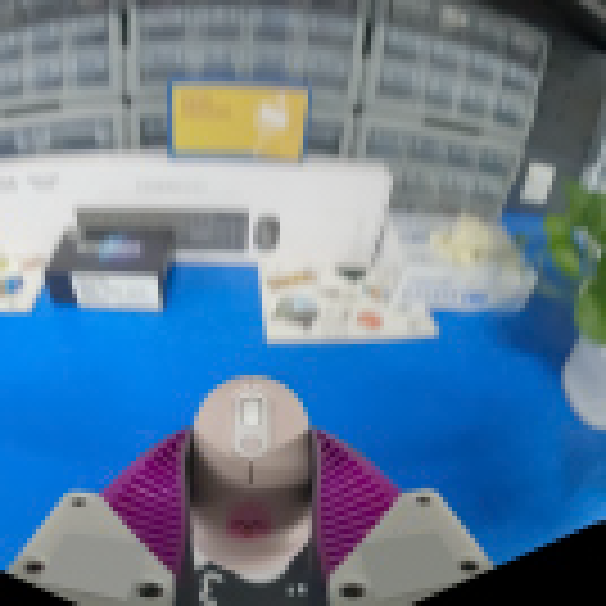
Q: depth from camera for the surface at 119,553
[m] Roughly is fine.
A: Maybe 0.07 meters.
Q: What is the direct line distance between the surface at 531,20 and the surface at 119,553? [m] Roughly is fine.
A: Looks like 0.86 meters.
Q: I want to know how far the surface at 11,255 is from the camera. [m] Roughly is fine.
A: I'd estimate 0.46 meters.
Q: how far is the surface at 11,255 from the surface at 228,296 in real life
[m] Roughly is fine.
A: Around 0.33 meters.
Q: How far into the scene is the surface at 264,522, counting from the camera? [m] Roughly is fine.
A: Its depth is about 0.13 meters.
